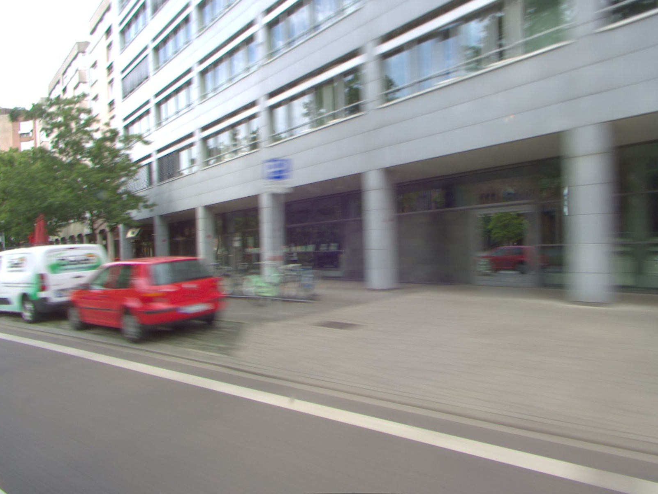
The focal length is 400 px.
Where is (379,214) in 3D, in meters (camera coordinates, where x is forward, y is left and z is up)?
(12.48, -1.58, 0.96)

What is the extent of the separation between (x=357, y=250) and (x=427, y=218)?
3.62m

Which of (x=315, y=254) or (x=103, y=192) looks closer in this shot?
(x=315, y=254)

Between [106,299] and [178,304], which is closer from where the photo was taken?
[178,304]

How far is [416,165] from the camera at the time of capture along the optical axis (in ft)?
39.4

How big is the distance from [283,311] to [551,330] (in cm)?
568

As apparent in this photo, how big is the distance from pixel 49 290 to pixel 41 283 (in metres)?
0.21

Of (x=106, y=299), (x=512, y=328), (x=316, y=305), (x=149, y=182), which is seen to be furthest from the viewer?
(x=149, y=182)

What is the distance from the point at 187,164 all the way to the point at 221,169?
5.31 m

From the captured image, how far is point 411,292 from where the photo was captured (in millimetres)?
12004

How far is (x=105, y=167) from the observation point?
2169 cm

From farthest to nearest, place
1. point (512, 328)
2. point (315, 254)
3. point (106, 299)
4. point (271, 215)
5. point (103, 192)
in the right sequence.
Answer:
point (103, 192)
point (315, 254)
point (271, 215)
point (106, 299)
point (512, 328)

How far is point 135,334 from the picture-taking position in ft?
23.7

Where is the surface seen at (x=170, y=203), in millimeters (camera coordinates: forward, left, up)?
(24469, 9325, 2480)

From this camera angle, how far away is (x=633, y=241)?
11581 millimetres

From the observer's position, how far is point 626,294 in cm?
958

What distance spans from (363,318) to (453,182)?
895cm

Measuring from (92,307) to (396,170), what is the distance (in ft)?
29.0

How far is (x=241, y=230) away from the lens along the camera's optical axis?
28.1 meters

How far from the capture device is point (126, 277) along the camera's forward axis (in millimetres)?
7799

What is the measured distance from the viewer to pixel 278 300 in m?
11.3

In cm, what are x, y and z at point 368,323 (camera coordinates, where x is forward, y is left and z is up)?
(773, -77, -141)

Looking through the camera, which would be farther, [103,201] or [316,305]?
[103,201]
